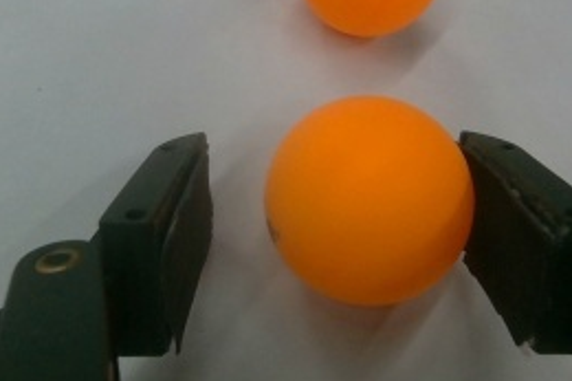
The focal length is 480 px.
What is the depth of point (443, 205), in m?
0.071
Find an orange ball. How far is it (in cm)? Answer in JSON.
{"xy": [368, 199], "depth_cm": 6.9}
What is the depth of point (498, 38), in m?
0.149
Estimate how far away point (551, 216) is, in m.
0.067
